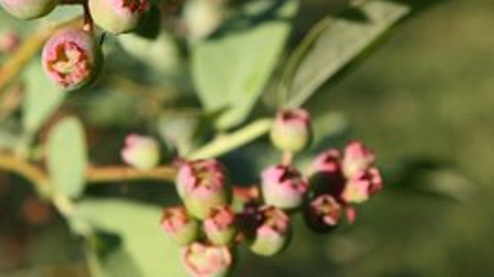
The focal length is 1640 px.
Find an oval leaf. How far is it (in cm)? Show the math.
Pixel: (66, 157)
Edge pixels: (66, 117), (68, 196)
Size in pixels = sqrt((68 - 66)**2 + (196 - 117)**2) = 79 px
True size ~ 1.4 cm
Distance = focal length * true size / size in pixels = 1640 * 1.4 / 79 = 29.1 cm
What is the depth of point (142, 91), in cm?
38.7
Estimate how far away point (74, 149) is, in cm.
28.6
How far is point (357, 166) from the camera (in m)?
0.257
